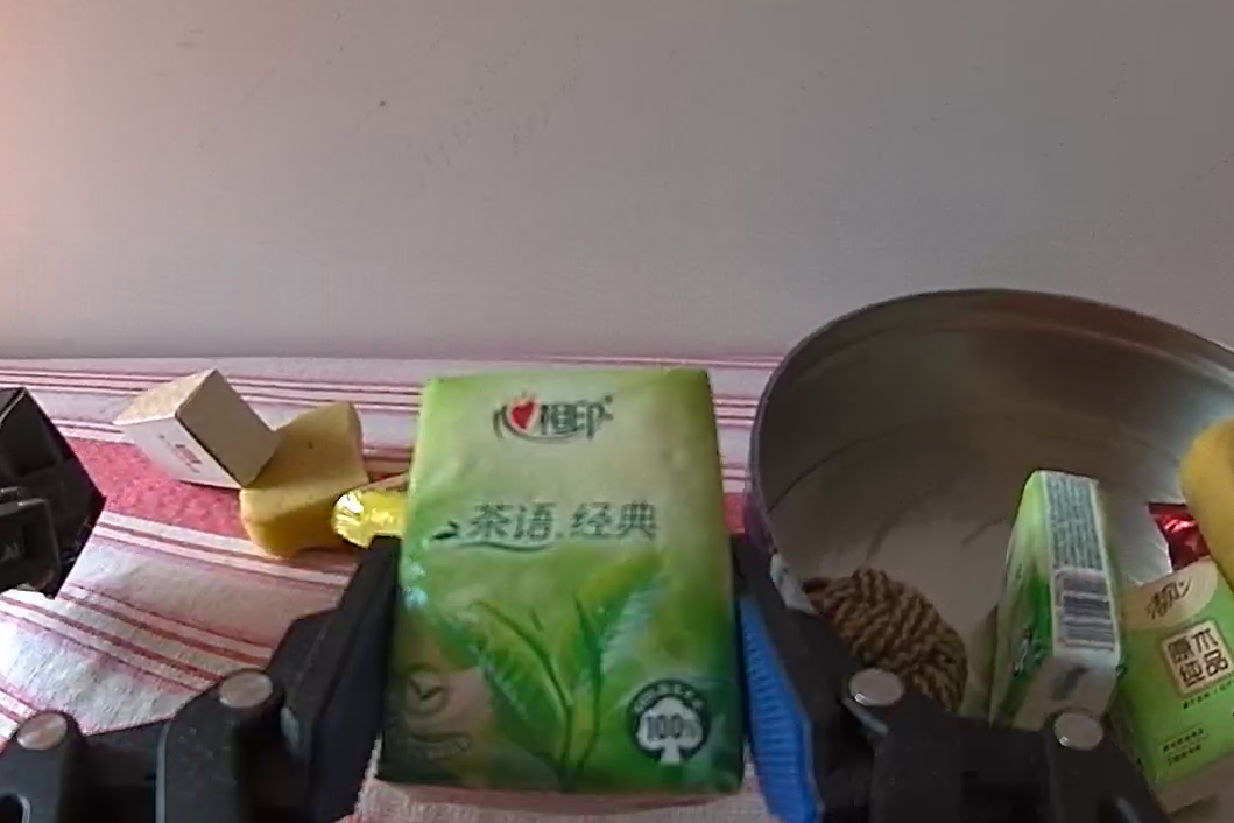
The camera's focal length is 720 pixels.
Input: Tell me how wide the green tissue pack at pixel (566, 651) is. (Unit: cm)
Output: 4.9
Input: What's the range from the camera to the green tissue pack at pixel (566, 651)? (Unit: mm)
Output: 94
